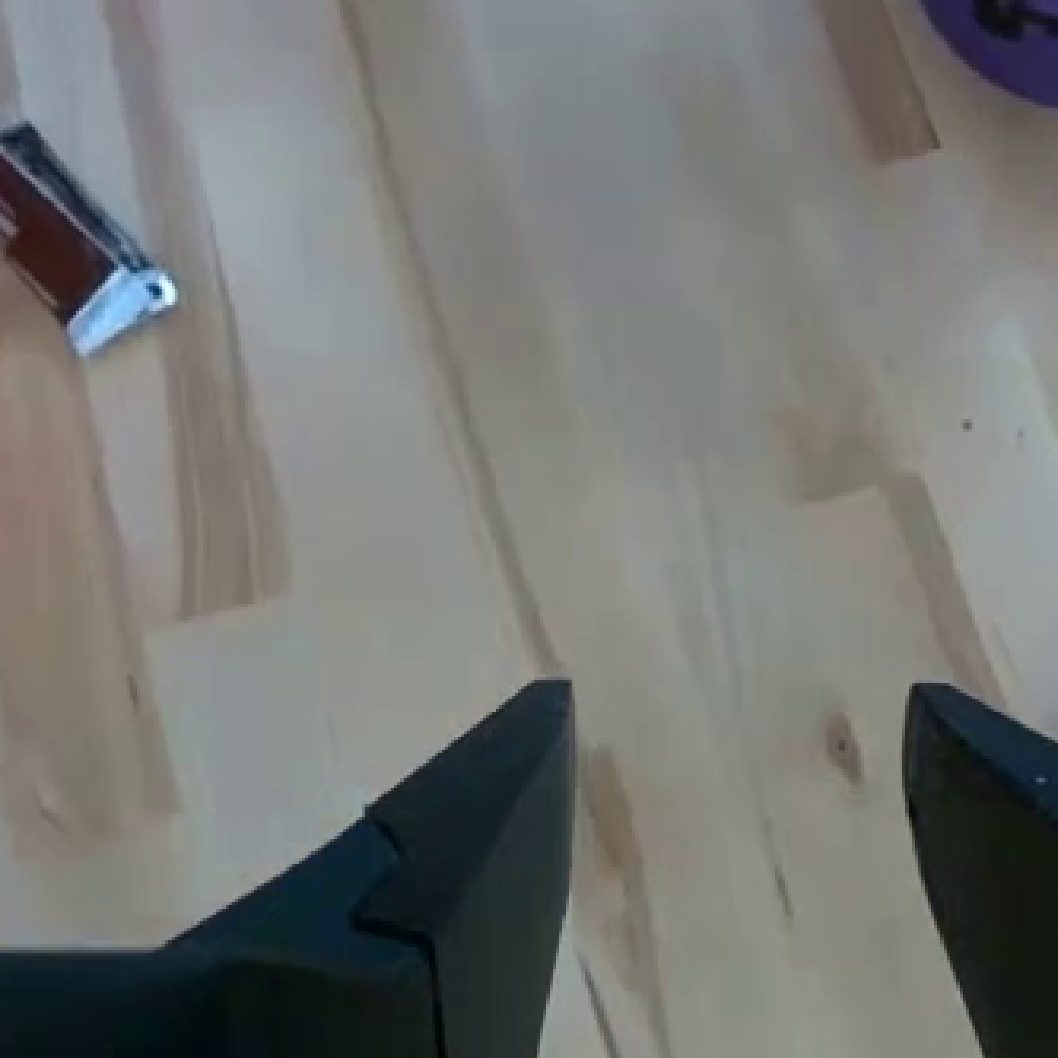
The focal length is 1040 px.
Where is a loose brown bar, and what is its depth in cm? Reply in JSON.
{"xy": [55, 236], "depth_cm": 28.4}
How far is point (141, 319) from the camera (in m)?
0.291
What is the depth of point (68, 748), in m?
0.269
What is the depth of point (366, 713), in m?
0.276
